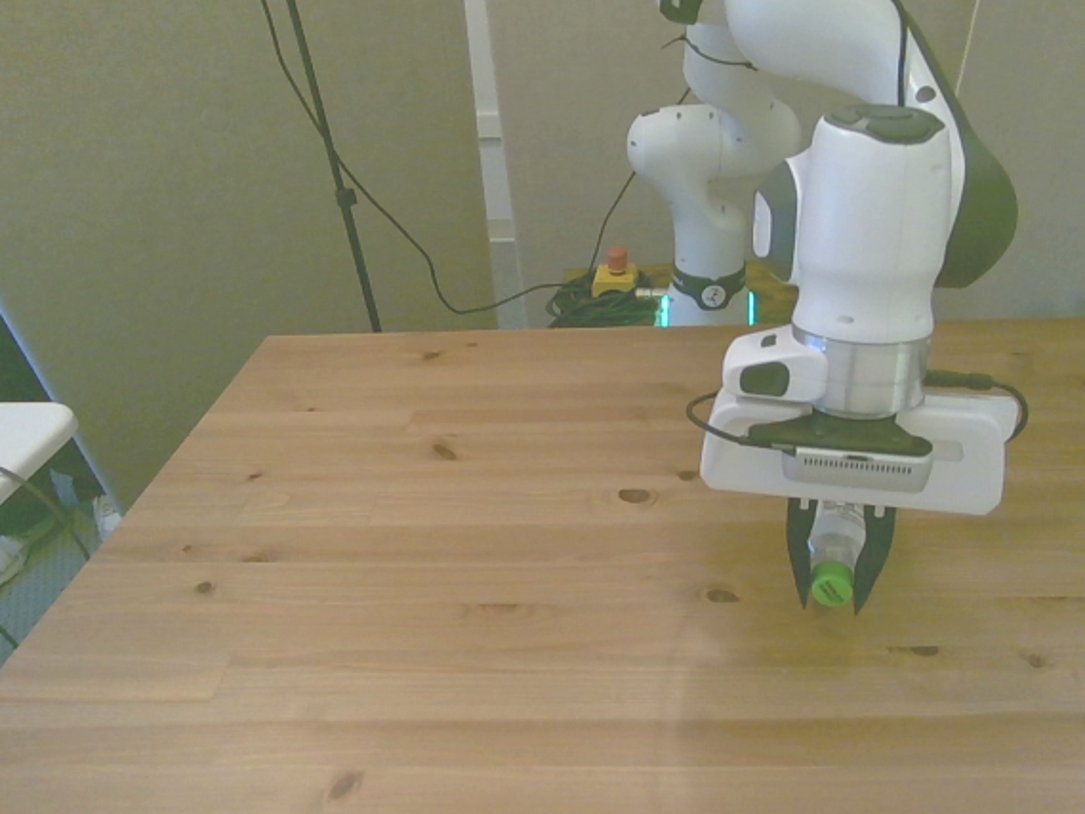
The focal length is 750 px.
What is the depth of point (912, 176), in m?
0.41
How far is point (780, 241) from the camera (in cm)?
49.2
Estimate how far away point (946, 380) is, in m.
0.48
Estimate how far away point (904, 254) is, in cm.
42.3
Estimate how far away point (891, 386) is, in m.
0.45
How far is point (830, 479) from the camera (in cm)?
50.8
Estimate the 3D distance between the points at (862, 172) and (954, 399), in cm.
16.6
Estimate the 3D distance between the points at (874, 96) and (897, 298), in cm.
25.9
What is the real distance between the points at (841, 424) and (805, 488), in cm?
6.0
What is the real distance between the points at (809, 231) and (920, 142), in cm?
7.6
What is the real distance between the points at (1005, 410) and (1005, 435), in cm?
1.7
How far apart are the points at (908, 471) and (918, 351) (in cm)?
8.8
